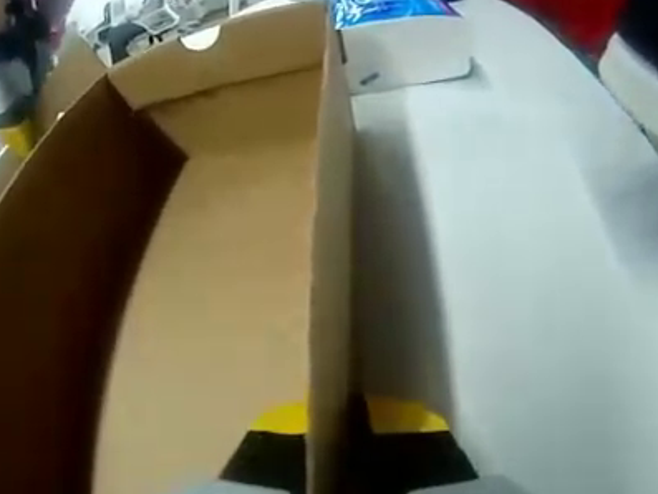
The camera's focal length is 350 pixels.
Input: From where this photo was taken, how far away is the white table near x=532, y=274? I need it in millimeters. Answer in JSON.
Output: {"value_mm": 140}
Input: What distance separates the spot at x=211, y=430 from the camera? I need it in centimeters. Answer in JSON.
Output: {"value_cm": 12.4}
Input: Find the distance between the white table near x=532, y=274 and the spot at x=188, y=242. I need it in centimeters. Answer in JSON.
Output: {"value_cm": 17.9}
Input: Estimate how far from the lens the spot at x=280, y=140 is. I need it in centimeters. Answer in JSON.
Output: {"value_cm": 22.2}
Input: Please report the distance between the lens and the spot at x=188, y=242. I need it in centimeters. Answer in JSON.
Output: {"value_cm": 18.8}
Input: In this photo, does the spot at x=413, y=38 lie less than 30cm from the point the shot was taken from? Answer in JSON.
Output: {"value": true}
